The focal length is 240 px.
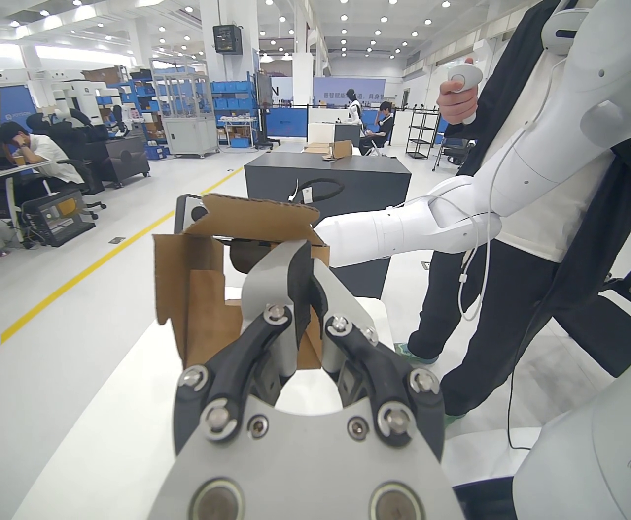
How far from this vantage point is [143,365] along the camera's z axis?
0.488 m

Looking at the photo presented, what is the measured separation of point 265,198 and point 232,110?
5947mm

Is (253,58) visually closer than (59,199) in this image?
No

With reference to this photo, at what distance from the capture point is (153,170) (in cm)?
443.5

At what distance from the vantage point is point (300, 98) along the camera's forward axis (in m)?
6.205

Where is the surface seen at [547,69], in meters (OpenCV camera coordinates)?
(0.411, -0.333, 0.348)

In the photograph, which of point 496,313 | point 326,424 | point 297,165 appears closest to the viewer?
point 326,424

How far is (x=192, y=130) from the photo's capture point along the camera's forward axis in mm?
4902

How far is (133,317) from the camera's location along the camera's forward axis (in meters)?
1.451

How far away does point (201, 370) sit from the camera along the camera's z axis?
7.2cm

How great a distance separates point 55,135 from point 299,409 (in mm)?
3978

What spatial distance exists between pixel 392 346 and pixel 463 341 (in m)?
1.090

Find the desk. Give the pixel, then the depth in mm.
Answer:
(97,419), 394 mm

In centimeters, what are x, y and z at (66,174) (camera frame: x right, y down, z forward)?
(-257.3, -94.7, 232.8)

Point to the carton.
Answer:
[207, 305]

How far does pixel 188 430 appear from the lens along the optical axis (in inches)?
2.35

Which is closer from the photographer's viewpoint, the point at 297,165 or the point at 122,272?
the point at 297,165

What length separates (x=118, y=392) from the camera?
1.434ft

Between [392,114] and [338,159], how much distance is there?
404.4 cm
